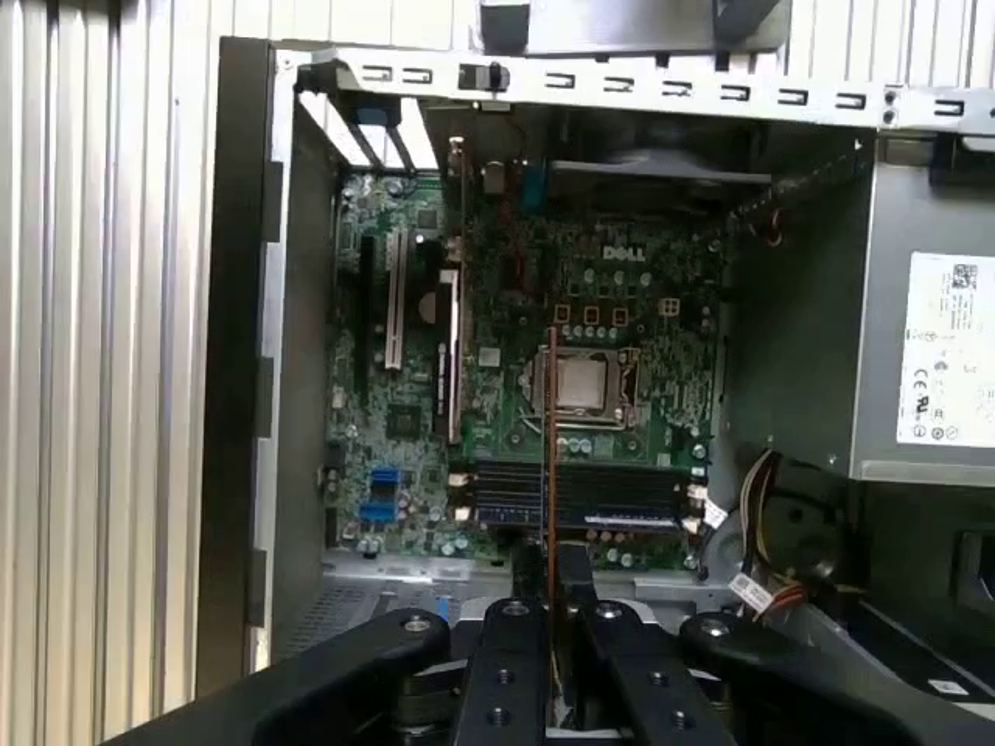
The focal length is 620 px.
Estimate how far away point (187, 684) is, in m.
0.415
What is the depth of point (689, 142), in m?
0.248
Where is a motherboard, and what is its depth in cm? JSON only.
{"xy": [440, 322], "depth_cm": 32.5}
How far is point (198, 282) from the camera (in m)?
0.401
